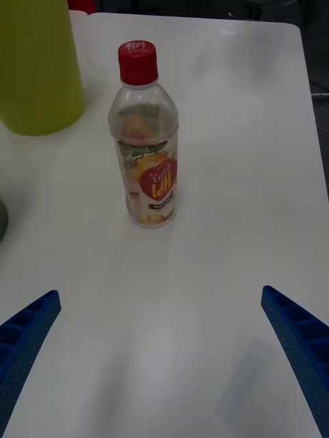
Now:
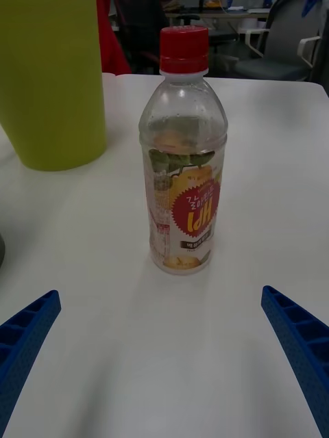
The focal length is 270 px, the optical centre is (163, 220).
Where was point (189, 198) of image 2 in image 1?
[151, 174]
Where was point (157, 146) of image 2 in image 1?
[122, 138]
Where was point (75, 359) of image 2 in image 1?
[75, 291]
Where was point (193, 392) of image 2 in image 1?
[158, 308]
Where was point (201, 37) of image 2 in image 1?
[149, 59]
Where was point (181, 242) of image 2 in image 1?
[149, 205]
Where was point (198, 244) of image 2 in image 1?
[162, 205]
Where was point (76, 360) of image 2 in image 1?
[76, 292]
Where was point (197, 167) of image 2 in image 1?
[154, 153]
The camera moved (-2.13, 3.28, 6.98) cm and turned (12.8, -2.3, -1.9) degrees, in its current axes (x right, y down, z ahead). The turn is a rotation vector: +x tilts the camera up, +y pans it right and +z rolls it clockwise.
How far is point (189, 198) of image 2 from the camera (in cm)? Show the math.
Match in image 1: (151, 174)
Lens distortion: small
Corrected for the turn = (151, 174) rotated by (-12.8, 2.3, 1.9) degrees = (162, 235)
Parallax in y = 235 - 198 = 37 px
Pixels from centre = 235 - 220 = 15 px
Depth = (focal length × move down - pixels from centre × move ahead) / parallax = (270 × 3.28 - 15 × 6.98) / 37 = (885.6 - 104.7) / 37 = 780.9 / 37 = 21.1 cm
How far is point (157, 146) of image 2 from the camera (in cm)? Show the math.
Match in image 1: (122, 138)
Lens distortion: small
Corrected for the turn = (122, 138) rotated by (-12.8, 2.3, 1.9) degrees = (136, 200)
Parallax in y = 200 - 146 = 54 px
Pixels from centre = 200 - 220 = -20 px
Depth = (focal length × move down - pixels from centre × move ahead) / parallax = (270 × 3.28 - (-20) × 6.98) / 54 = (885.6 - (-139.6)) / 54 = 1025.2 / 54 = 19.0 cm
